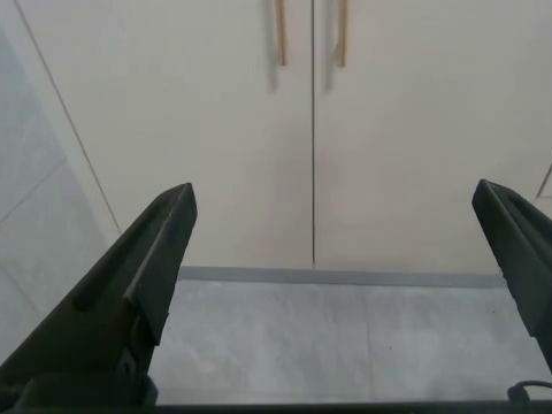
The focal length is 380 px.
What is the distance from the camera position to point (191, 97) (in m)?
0.594

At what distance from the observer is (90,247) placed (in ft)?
2.513

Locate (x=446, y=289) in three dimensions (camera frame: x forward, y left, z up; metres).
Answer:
(0.873, -0.416, -0.201)

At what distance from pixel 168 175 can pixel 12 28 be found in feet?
0.981

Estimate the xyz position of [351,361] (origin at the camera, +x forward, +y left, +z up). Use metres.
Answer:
(0.756, -0.156, -0.321)

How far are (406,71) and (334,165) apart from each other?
19.1cm

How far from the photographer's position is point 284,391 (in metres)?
0.725

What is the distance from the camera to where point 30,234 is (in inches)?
24.48

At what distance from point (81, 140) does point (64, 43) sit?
0.533 ft

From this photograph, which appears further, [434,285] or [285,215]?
[434,285]

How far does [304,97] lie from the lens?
576 mm

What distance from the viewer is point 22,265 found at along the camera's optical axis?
1.993 ft

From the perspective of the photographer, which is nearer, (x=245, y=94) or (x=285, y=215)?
(x=245, y=94)

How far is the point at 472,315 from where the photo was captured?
807 mm

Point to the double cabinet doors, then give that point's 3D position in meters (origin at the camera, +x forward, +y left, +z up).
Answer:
(313,115), at (0.594, -0.060, 0.145)

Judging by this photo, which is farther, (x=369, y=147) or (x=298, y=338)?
(x=298, y=338)

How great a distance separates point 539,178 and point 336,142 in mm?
371

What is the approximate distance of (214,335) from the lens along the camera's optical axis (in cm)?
83.9
